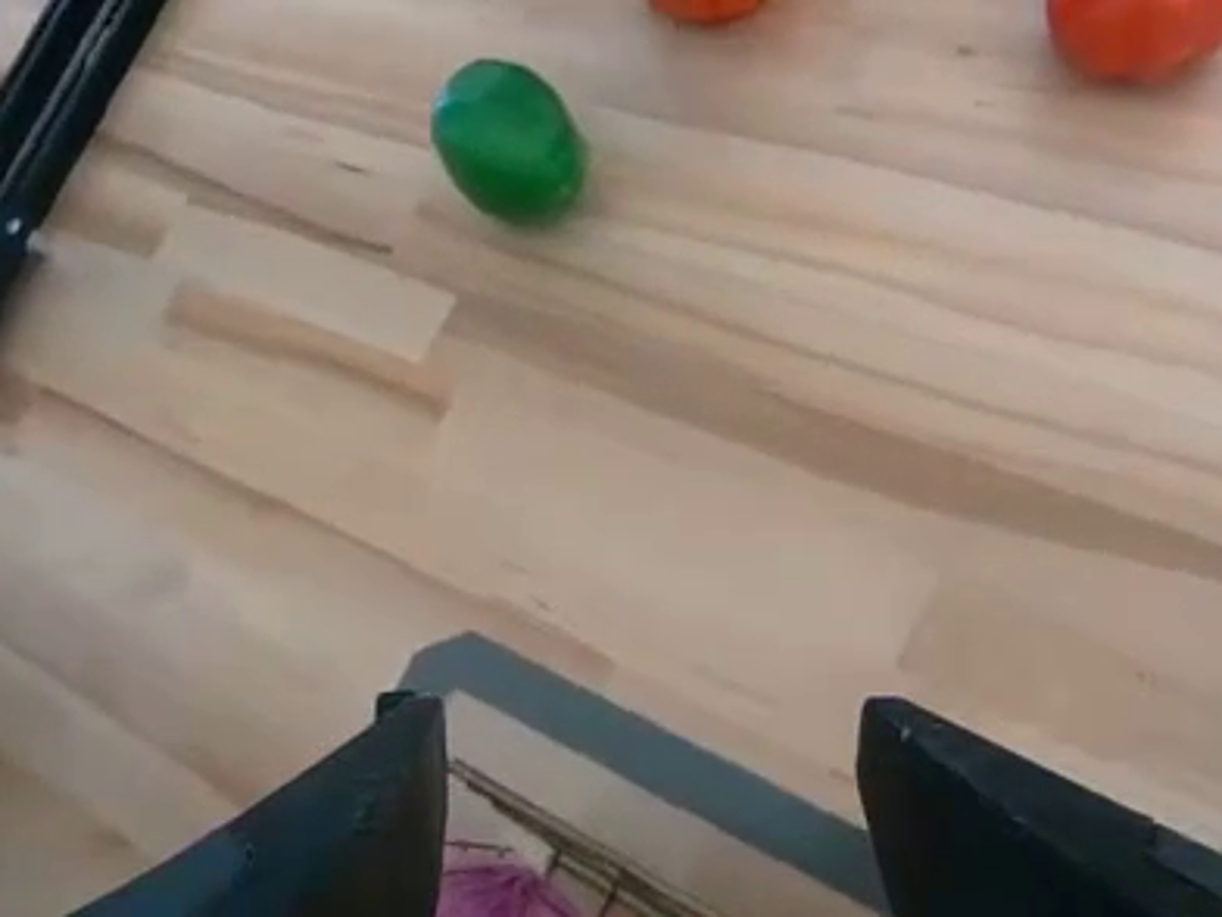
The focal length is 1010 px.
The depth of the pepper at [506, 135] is 46.1 cm.
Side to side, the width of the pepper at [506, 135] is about 6.2 cm.
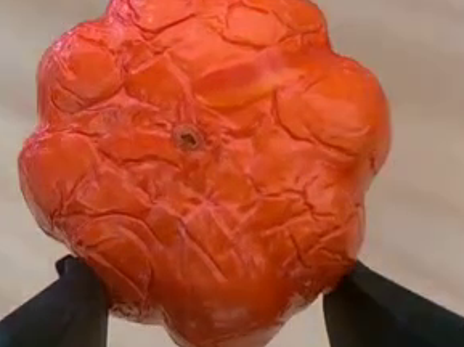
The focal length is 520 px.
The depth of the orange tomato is 9.1 cm.
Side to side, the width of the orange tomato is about 6.0 cm.
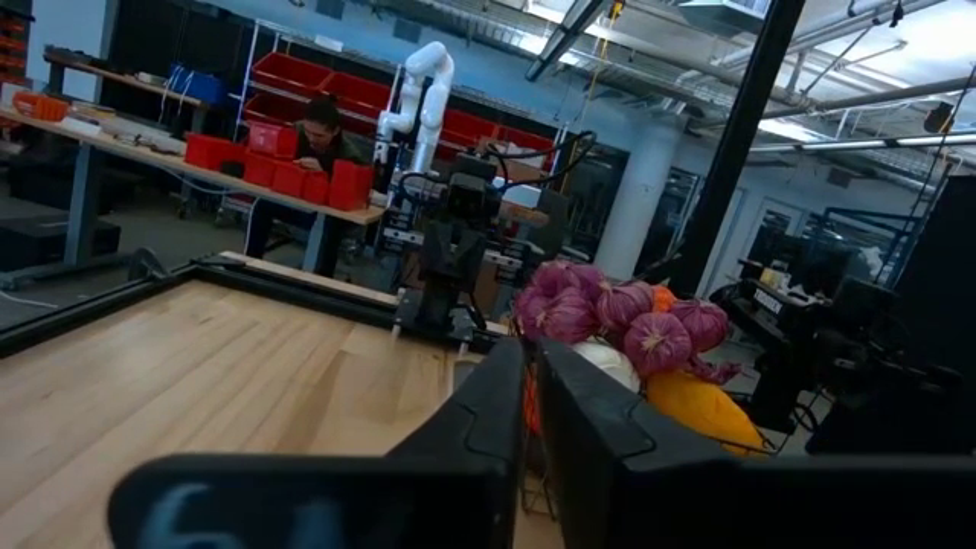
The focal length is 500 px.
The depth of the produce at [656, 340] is 37.6 cm.
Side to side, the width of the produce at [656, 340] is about 4.6 cm.
